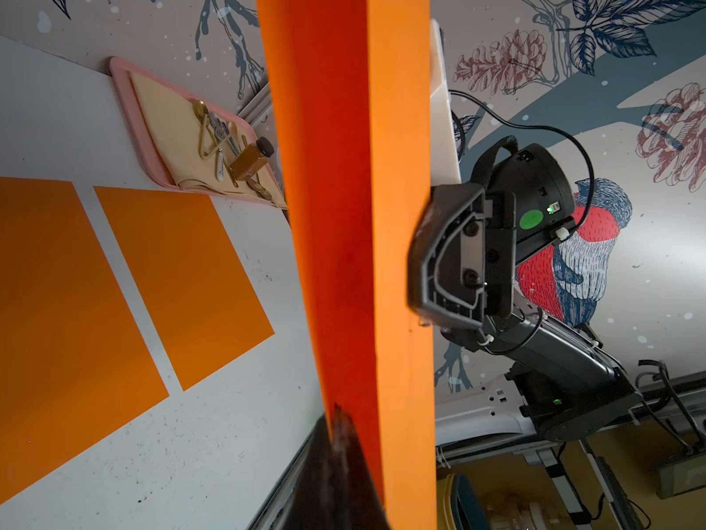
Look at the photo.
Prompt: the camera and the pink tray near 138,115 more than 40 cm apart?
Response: yes

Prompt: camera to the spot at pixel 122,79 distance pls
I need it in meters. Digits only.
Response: 0.509

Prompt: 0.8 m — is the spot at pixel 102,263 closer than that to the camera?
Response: yes

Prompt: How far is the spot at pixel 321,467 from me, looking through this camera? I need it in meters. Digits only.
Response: 0.072

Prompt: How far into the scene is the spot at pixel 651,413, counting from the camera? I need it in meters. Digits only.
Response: 0.618

